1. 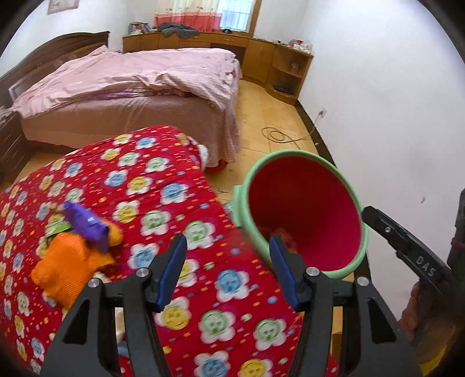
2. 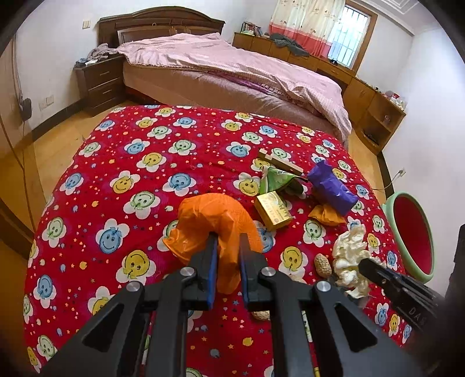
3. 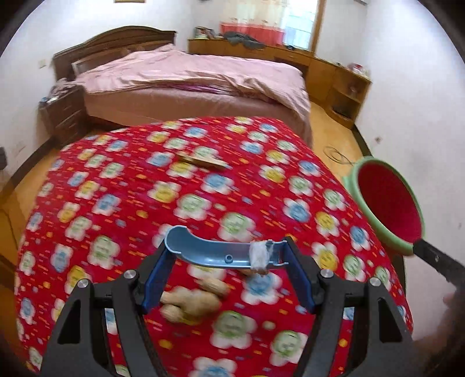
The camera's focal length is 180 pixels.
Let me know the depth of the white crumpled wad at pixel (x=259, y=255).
10.2 cm
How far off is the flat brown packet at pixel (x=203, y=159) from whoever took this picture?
26.5 cm
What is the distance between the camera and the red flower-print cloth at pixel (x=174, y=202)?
21.4 cm
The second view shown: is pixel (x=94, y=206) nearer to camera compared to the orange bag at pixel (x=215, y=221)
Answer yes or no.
no
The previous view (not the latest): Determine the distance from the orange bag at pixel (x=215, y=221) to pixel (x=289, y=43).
347.0 cm
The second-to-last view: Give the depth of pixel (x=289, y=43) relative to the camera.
216.7 cm
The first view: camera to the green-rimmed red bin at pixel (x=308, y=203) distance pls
39.2 cm
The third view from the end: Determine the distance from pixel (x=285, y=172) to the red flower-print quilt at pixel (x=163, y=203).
24.0 cm
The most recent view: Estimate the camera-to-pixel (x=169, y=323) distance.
12.0 cm
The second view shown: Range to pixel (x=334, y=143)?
38.0 cm
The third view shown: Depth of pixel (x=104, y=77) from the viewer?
105.1 cm
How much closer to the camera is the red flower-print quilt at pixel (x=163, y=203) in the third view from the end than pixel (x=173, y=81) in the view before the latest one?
77.2 cm
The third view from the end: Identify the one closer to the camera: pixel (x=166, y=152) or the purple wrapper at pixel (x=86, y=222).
the purple wrapper at pixel (x=86, y=222)
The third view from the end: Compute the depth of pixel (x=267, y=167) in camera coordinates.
31.0 cm
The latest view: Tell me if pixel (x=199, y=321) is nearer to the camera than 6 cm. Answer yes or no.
no
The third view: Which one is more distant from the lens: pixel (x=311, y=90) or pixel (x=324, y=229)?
pixel (x=311, y=90)
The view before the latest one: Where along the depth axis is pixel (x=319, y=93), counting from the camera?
72.7 cm
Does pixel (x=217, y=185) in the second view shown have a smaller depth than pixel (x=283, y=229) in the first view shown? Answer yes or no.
yes
